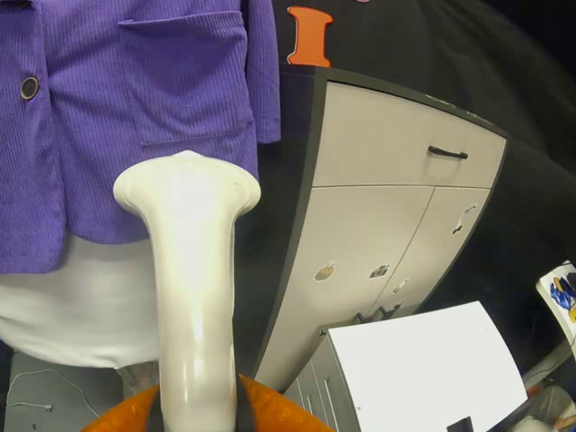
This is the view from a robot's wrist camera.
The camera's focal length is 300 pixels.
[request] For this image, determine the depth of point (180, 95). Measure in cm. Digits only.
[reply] 22.7
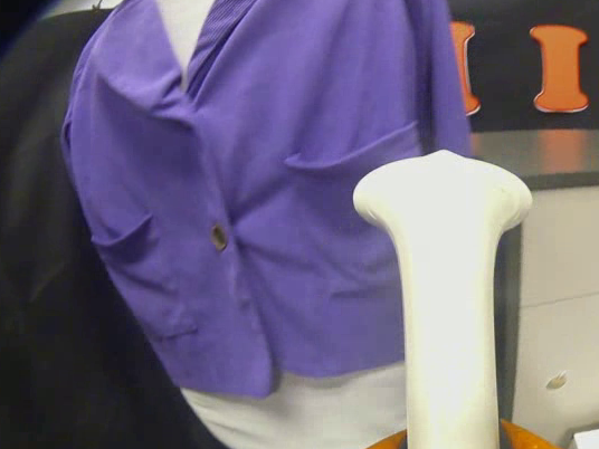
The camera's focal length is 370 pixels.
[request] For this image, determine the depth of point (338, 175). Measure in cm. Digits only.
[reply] 30.4
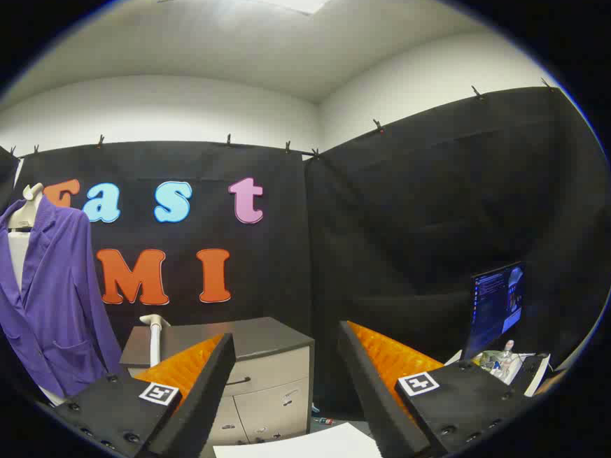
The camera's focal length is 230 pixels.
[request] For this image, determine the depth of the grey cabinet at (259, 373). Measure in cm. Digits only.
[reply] 51.3
